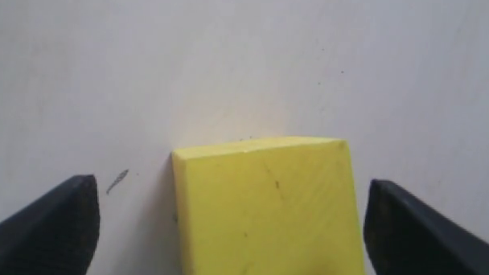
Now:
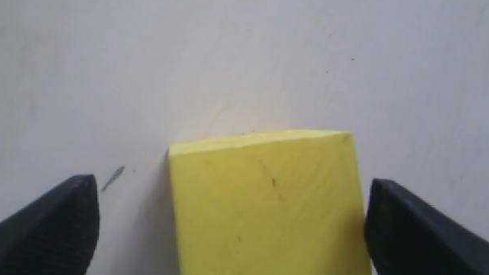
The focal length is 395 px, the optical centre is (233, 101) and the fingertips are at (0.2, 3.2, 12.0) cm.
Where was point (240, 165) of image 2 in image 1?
[247, 168]
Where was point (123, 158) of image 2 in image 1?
[125, 161]
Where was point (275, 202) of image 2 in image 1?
[278, 203]
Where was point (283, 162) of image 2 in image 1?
[286, 166]
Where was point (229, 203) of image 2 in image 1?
[237, 202]
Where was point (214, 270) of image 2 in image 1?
[223, 264]
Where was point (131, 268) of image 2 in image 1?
[133, 267]
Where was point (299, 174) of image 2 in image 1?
[300, 178]
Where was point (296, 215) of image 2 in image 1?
[297, 215]
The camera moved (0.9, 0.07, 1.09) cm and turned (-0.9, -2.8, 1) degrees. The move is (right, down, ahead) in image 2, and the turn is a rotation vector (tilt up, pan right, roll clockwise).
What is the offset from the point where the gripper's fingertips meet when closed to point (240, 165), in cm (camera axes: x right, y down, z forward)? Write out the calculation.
Same point in image 1: (247, 168)
Lens distortion: small
With the camera's turn undone = (247, 168) rotated by (0.9, 2.8, -1) degrees = (267, 161)
Disparity in x = 267 - 240 = 27 px
Pixels from centre = 267 - 233 = 34 px
Depth = (focal length · move right - pixels from centre · move ahead) / disparity = (395 · 0.9 - 34 · 1.09) / 27 = (355.5 - 37.06) / 27 = 318.44 / 27 = 11.8 cm
Right of the camera = (x - centre x) · depth / focal length = (240 - 233) · 11.8 / 395 = 0.2 cm
Down from the camera = (y - centre y) · depth / focal length = (165 - 101) · 11.8 / 395 = 1.9 cm
From the fingertips = (right, down, depth) - fingertips = (0.2, 1.9, 11.8) - (0.2, 3.2, 12.0) = (0.0, -1.3, -0.2) cm
Would closing now pinch that exact spot? maybe
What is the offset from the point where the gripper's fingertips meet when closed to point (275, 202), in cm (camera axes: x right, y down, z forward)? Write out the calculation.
Same point in image 1: (278, 203)
Lens distortion: small
With the camera's turn undone = (278, 203) rotated by (0.9, 2.8, -1) degrees = (299, 196)
Disparity in x = 299 - 275 = 24 px
Pixels from centre = 299 - 233 = 66 px
Depth = (focal length · move right - pixels from centre · move ahead) / disparity = (395 · 0.9 - 66 · 1.09) / 24 = (355.5 - 71.94) / 24 = 283.56 / 24 = 11.8 cm
Right of the camera = (x - centre x) · depth / focal length = (275 - 233) · 11.8 / 395 = 1.3 cm
Down from the camera = (y - centre y) · depth / focal length = (202 - 101) · 11.8 / 395 = 3.0 cm
From the fingertips = (right, down, depth) - fingertips = (1.3, 3.0, 11.8) - (0.2, 3.2, 12.0) = (1.1, -0.2, -0.2) cm
Would closing now pinch that exact spot? yes
